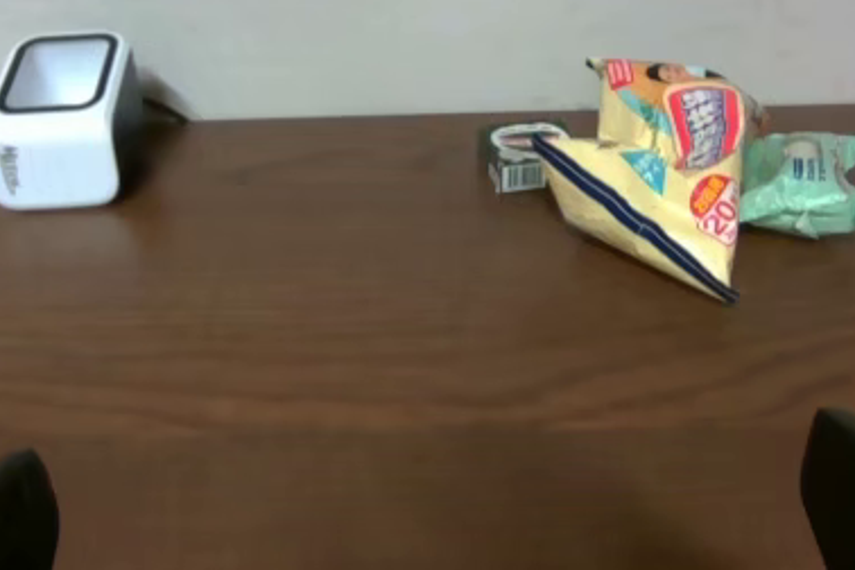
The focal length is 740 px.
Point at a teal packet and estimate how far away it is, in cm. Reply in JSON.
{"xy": [804, 200], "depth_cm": 42.1}
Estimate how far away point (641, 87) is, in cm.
49.6
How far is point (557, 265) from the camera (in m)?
0.423
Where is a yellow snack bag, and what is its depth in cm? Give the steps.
Position in the image: (648, 182)
Endpoints: (546, 172), (738, 185)
Apparent size = √((738 - 546)² + (185 - 172)²) = 192 px
Physical size ≈ 10.3 cm
Distance = focal length × physical size / apparent size = 740 × 10.3 / 192 = 39.7 cm
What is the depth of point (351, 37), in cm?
58.2
